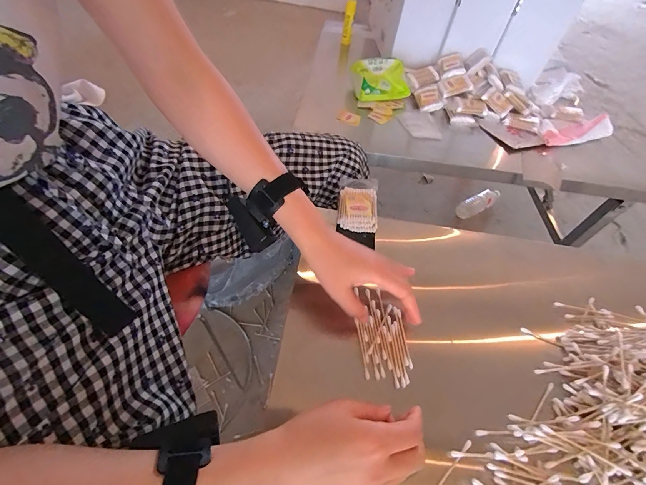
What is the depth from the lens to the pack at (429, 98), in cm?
75.1
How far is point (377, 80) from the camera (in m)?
0.731
